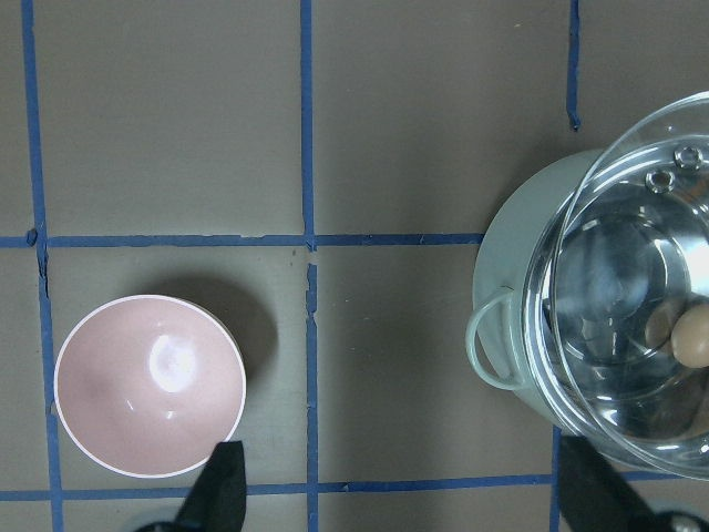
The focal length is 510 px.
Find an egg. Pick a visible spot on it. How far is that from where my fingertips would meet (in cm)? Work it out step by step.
Where the fingertips would meet: at (397, 452), depth ~ 16.0 cm
Egg: at (690, 333), depth ~ 43.4 cm
Ahead = object depth - fingertip depth = 43.4 - 16.0 = 27.4 cm
Right of the fingertips ~ 27.0 cm
Down from the fingertips ~ -0.2 cm
Straight-line distance = sqrt(ahead**2 + right**2 + down**2) = sqrt(27.4**2 + 27.0**2 + (-0.2)**2) = 38.5 cm
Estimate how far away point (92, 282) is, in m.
0.465
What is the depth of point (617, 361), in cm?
44.4
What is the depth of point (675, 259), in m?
0.449
